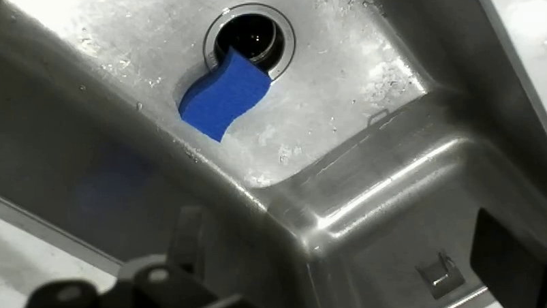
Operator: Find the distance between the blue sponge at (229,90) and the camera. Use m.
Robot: 0.642 meters
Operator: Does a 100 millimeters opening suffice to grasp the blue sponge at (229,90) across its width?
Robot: yes
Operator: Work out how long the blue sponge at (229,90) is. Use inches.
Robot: 4.4 inches
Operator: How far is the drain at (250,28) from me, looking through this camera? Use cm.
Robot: 62.6 centimeters
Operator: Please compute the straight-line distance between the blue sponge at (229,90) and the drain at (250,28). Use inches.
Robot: 3.2 inches
